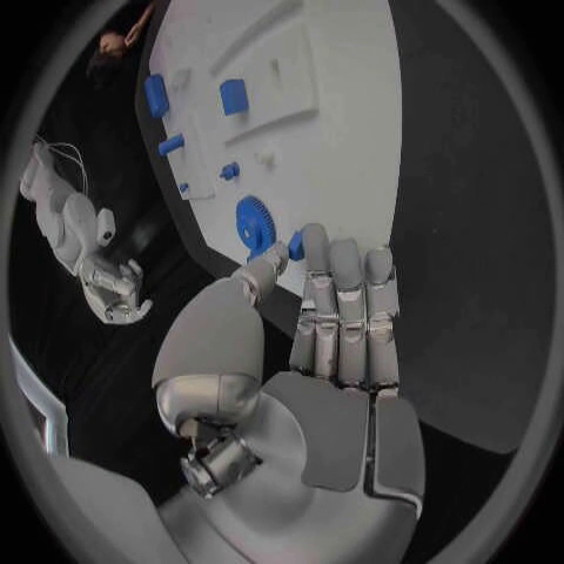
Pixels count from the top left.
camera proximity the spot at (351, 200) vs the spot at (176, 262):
spot at (351, 200)
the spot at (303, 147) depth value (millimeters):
104
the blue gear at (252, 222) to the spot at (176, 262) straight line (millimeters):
1325
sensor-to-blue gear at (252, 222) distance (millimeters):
168
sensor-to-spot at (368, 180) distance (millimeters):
91
